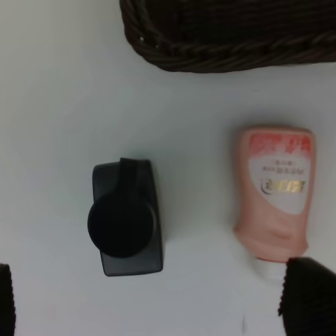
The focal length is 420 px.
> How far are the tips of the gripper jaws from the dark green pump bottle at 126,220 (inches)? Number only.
3.0
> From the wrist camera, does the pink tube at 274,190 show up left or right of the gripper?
right
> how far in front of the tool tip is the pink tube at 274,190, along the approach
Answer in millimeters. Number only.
163
